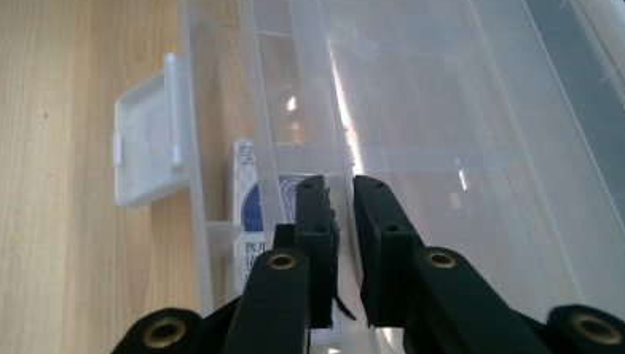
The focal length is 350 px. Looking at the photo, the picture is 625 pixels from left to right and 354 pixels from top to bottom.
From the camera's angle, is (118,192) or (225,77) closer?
(118,192)

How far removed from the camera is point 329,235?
3.14 inches

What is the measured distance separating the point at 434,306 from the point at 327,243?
0.027 meters

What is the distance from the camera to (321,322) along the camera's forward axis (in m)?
0.078

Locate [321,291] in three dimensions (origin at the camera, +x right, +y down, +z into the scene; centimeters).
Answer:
(0.2, 2.6, 7.9)

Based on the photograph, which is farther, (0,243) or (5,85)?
(5,85)

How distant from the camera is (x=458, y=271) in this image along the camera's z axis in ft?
0.221

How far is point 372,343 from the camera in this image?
0.317ft

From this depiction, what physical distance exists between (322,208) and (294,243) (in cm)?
1.2

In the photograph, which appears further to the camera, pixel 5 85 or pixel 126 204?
pixel 5 85

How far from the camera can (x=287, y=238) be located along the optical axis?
0.089 meters

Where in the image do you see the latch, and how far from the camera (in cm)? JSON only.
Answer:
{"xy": [144, 152], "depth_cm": 18.7}

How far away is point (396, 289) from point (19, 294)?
0.726ft

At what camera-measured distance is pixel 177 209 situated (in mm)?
243

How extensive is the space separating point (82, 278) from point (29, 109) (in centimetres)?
12.2

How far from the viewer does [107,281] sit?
21.1cm

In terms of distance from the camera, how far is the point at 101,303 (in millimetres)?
205

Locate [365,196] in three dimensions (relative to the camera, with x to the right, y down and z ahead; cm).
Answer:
(1.5, 0.6, 9.5)
